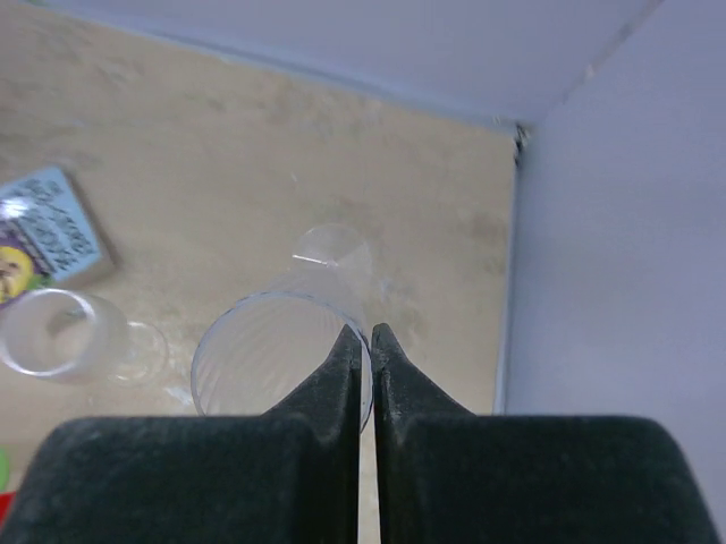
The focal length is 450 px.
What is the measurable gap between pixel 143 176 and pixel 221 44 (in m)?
0.21

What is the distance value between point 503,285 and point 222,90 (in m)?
0.44

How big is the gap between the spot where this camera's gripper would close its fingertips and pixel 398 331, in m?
0.38

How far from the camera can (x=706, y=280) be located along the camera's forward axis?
32.7cm

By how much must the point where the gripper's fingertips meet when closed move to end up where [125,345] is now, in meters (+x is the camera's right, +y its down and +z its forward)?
(-0.195, 0.038, 0.204)

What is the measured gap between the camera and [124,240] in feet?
1.62

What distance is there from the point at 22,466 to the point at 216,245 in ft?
0.93

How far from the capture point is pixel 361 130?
1.930 feet

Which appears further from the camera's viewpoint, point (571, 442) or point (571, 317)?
point (571, 317)

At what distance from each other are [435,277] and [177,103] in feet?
1.26

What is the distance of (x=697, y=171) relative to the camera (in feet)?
1.17

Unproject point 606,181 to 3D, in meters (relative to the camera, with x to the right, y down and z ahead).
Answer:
(0.249, -0.102, 0.467)

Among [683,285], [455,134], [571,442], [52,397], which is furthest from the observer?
[455,134]

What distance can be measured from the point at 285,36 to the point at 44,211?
1.147ft

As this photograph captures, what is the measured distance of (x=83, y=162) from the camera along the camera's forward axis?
50.6 cm

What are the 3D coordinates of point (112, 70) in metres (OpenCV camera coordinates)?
(-0.318, -0.256, 0.542)

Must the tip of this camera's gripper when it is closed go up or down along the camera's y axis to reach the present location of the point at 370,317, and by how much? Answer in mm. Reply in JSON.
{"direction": "down", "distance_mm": 31}

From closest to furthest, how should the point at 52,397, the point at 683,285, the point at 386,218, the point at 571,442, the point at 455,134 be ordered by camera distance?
1. the point at 571,442
2. the point at 683,285
3. the point at 52,397
4. the point at 386,218
5. the point at 455,134

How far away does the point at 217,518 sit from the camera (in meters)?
0.03

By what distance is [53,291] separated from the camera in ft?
0.99

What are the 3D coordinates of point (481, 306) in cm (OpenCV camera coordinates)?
(13.8, 3.6, 55.6)

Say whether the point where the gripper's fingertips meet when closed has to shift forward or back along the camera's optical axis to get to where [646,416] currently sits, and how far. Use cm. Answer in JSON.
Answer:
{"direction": "forward", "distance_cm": 20.2}

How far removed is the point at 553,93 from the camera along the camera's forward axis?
59.4 centimetres

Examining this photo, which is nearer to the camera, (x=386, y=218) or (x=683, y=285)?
(x=683, y=285)

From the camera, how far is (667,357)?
34.4cm

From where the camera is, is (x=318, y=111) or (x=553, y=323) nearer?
(x=553, y=323)

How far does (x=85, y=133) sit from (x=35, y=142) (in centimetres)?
5.2
